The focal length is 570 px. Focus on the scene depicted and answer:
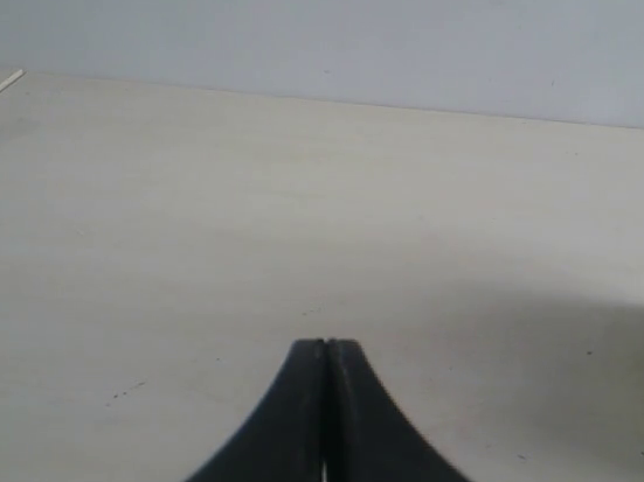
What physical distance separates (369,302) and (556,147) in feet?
1.09

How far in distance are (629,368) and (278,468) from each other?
34.9 centimetres

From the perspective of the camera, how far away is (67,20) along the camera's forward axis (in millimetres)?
613

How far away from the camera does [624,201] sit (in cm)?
52.0

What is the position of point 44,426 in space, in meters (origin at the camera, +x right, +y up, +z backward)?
(-0.140, -0.094, -0.296)

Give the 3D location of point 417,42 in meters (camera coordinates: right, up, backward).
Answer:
(0.102, 0.211, -0.609)

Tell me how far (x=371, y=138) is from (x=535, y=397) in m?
0.32

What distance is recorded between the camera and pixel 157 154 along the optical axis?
0.52 m

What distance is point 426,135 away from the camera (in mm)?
596

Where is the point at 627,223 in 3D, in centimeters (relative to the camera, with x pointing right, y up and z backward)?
(25.9, 1.5, -49.2)

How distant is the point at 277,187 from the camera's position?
1.613 feet

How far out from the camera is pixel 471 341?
14.32 inches

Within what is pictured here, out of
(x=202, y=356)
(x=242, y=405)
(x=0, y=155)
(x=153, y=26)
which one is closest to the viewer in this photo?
(x=242, y=405)

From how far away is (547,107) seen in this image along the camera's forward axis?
0.65 m

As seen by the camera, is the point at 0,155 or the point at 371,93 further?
the point at 371,93

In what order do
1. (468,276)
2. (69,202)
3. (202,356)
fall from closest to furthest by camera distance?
(202,356) → (468,276) → (69,202)

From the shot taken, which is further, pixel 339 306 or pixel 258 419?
pixel 339 306

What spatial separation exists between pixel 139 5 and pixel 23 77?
155 millimetres

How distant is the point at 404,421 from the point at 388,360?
10.44 inches

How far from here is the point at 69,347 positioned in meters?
0.34

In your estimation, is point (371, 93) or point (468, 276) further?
point (371, 93)

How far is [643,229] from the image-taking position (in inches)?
19.18

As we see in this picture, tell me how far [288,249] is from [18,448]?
208 millimetres
